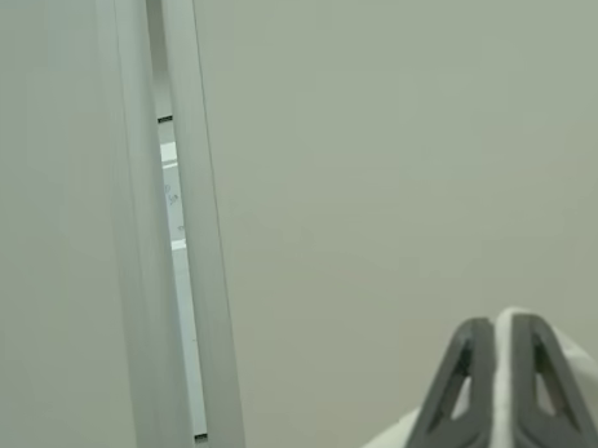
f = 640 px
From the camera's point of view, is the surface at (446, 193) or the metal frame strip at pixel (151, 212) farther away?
metal frame strip at pixel (151, 212)
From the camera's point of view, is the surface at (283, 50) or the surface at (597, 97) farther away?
surface at (283, 50)
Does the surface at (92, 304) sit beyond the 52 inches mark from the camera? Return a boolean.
False
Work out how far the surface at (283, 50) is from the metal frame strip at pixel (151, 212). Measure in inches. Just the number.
7.0
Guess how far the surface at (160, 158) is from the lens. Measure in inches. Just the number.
24.0
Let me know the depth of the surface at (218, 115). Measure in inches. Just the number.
23.3
